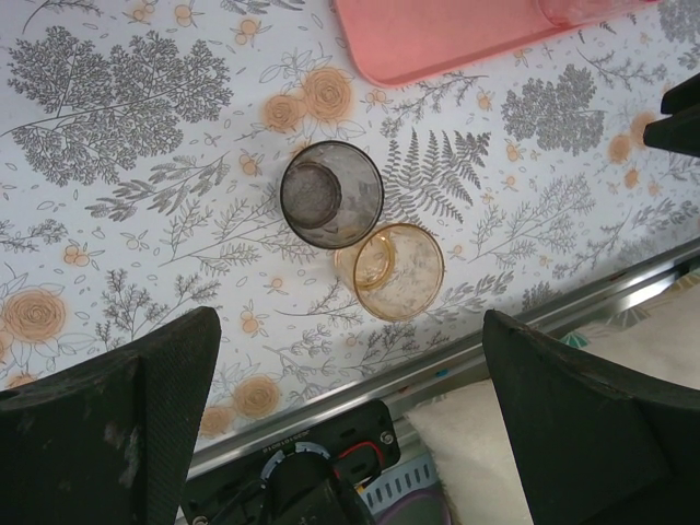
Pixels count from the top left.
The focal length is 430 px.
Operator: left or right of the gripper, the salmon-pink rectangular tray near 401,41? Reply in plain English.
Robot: From the hand's current position, the salmon-pink rectangular tray near 401,41 is to the right.
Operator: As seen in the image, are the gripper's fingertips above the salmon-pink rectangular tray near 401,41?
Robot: No.
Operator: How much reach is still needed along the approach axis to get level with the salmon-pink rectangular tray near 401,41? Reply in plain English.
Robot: In the gripper's forward direction, the gap from the tips to the salmon-pink rectangular tray near 401,41 measures 30.1 cm.
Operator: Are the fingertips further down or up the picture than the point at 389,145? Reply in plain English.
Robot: In the picture, the fingertips appear further down.
